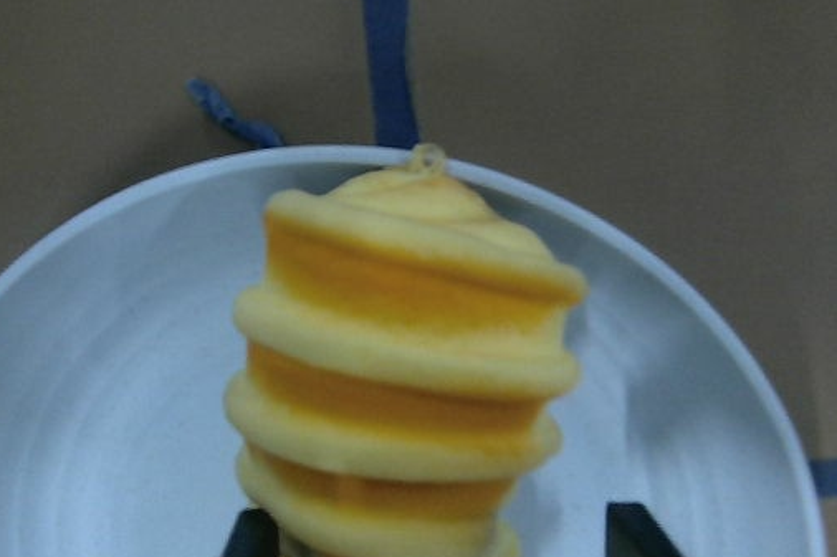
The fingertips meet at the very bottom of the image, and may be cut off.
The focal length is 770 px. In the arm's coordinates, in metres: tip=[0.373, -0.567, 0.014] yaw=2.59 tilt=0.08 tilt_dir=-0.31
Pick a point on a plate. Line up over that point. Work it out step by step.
Plate: pixel (65, 496)
Where the gripper would land: (439, 543)
Error right in the image ≈ -0.092 m
Error up in the image ≈ 0.000 m
Image right, in the arm's axes = (cos(yaw), sin(yaw)) = (cos(2.59), sin(2.59)) = (-0.852, 0.524)
Image up, in the arm's axes = (-sin(yaw), cos(yaw)) = (-0.524, -0.852)
Move = error right × image right + error up × image up = -0.092 × (-0.852, 0.524) + 0.000 × (-0.524, -0.852) = (0.078, -0.048) m
Target = tip + move = (0.373, -0.567) + (0.078, -0.048) = (0.451, -0.615) m
Length of the move = √(0.078² + (-0.048)²) = 0.092 m
Lined up to begin with (within 0.02 m)? 0.092 ≥ 0.02, so no
